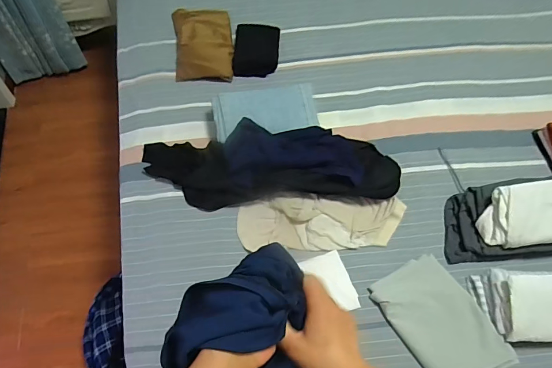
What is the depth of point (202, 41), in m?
1.105
